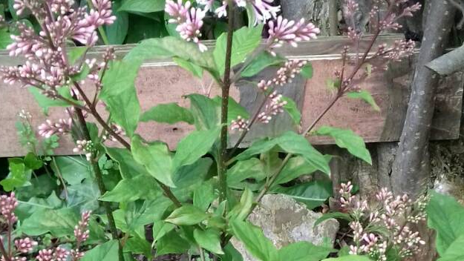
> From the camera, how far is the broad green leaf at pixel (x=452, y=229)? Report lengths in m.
approx. 0.729 metres
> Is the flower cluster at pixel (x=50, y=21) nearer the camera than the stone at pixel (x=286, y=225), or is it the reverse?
the flower cluster
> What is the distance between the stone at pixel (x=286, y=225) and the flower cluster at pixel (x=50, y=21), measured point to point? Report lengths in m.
approx. 0.576 metres
